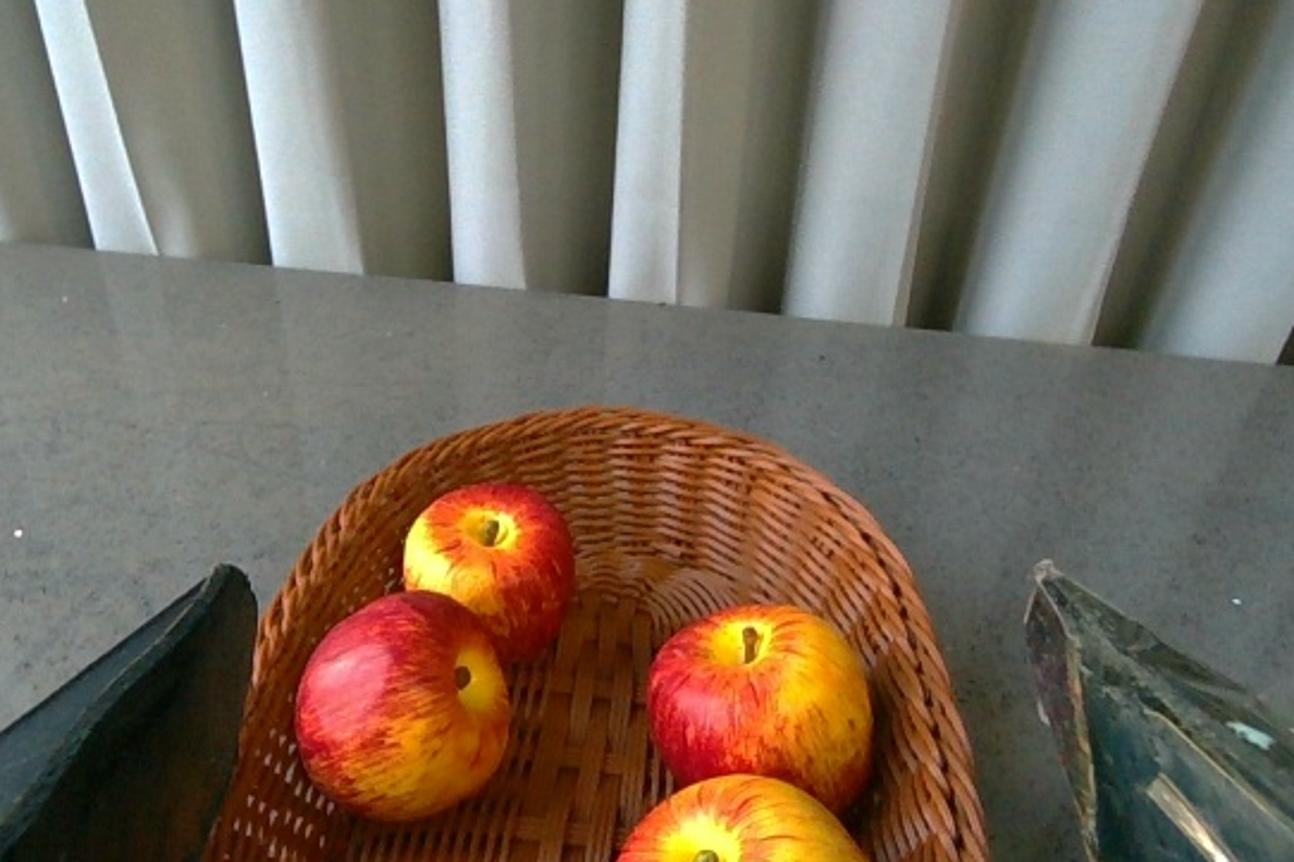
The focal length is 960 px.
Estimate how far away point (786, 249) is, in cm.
70.4
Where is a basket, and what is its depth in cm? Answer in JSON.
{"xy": [693, 516], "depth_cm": 44.4}
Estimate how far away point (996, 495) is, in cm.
51.6
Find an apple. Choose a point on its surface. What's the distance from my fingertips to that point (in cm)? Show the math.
Where the fingertips would meet: pixel (628, 598), depth ≈ 10.2 cm
Apple: pixel (399, 691), depth ≈ 29.3 cm
Ahead = object depth − fingertip depth = 29.3 − 10.2 = 19.1 cm
Right of the fingertips ≈ -5.4 cm
Down from the fingertips ≈ 6.9 cm
Straight-line distance = √(ahead² + right² + down²) = √(19.1² + (-5.4)² + 6.9²) = 21.0 cm
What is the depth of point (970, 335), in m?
0.676
